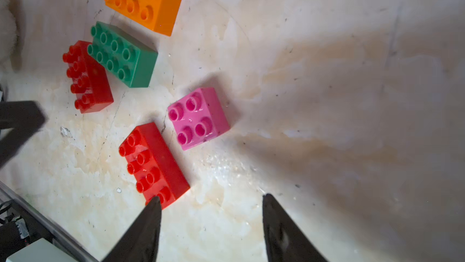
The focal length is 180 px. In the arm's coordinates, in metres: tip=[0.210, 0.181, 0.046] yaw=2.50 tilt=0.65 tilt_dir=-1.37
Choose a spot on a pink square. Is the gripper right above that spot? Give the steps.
Pink square: pixel (198, 117)
Where the gripper would land: (238, 177)
Gap right in the image ≈ -0.021 m
Gap up in the image ≈ 0.042 m
Image right, in the arm's axes = (cos(yaw), sin(yaw)) = (cos(2.50), sin(2.50)) = (-0.801, 0.598)
Image up, in the arm's axes = (-sin(yaw), cos(yaw)) = (-0.598, -0.801)
Move = gap right × image right + gap up × image up = -0.021 × (-0.801, 0.598) + 0.042 × (-0.598, -0.801) = (-0.008, -0.046) m
New position = tip + move = (0.210, 0.181) + (-0.008, -0.046) = (0.202, 0.135) m
Length of the move = √((-0.008)² + (-0.046)²) = 0.047 m
Lined up (within 0.02 m)? 0.047 ≥ 0.02, so no
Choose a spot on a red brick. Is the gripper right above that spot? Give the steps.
Red brick: pixel (153, 165)
Where the gripper would land: (238, 177)
Gap right in the image ≈ -0.067 m
Gap up in the image ≈ 0.001 m
Image right, in the arm's axes = (cos(yaw), sin(yaw)) = (cos(2.50), sin(2.50)) = (-0.801, 0.598)
Image up, in the arm's axes = (-sin(yaw), cos(yaw)) = (-0.598, -0.801)
Move = gap right × image right + gap up × image up = -0.067 × (-0.801, 0.598) + 0.001 × (-0.598, -0.801) = (0.053, -0.041) m
New position = tip + move = (0.210, 0.181) + (0.053, -0.041) = (0.263, 0.140) m
Length of the move = √(0.053² + (-0.041)²) = 0.067 m
Lined up (within 0.02 m)? 0.067 ≥ 0.02, so no
